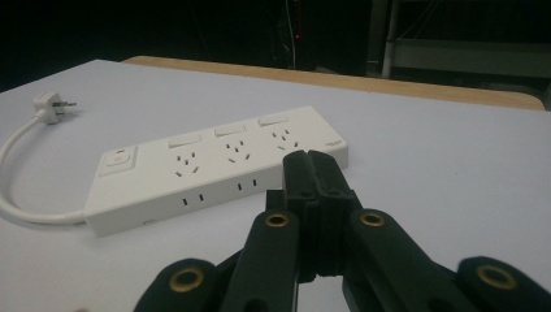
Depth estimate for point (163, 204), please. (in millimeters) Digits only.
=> 218
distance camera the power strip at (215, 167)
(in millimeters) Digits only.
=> 236
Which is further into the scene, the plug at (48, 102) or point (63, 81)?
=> point (63, 81)
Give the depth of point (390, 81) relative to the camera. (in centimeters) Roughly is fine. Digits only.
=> 46
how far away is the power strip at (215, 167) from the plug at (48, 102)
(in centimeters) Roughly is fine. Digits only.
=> 29
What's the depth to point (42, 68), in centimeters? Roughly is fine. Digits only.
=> 82
